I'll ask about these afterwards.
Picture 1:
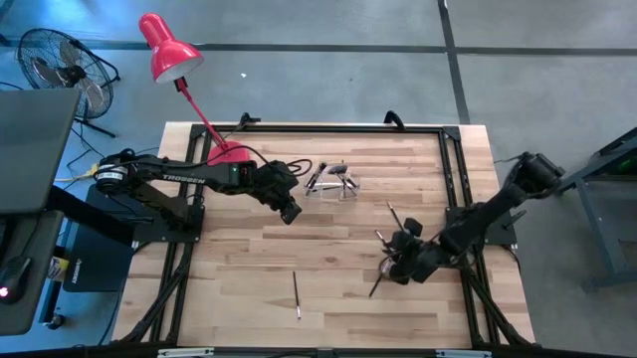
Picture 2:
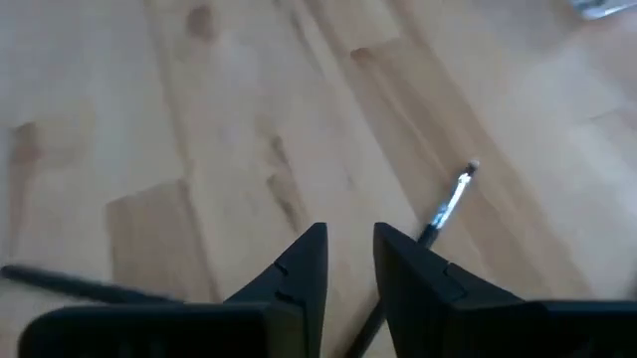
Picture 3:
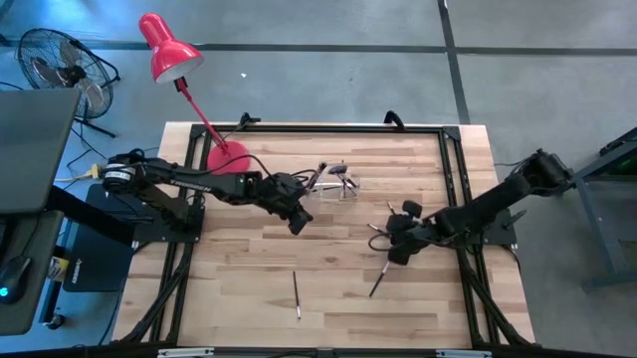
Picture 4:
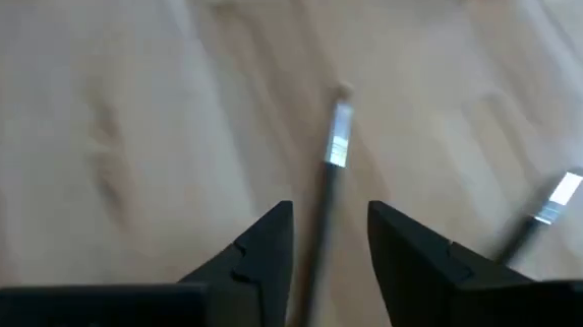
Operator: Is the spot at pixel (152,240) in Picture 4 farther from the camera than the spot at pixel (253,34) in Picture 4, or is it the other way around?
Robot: The spot at pixel (253,34) in Picture 4.
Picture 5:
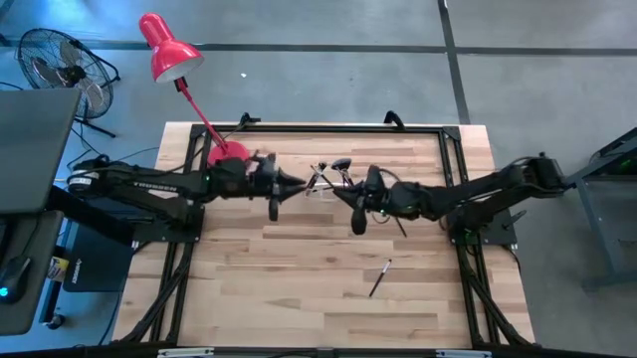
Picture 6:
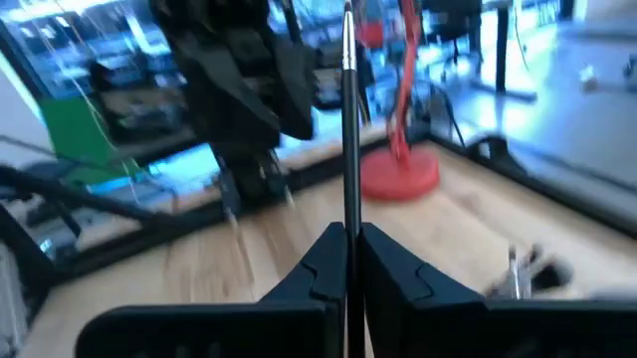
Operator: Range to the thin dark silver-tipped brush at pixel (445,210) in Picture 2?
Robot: About 0.15 m.
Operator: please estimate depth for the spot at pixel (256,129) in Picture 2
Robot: About 0.17 m.
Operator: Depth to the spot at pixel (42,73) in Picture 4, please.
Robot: About 0.15 m.
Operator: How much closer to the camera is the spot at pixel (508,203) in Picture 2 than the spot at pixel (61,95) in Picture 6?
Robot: 2.58 m.
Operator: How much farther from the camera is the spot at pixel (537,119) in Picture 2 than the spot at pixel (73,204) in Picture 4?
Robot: 0.03 m.
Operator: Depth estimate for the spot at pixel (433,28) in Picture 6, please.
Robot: About 2.39 m.
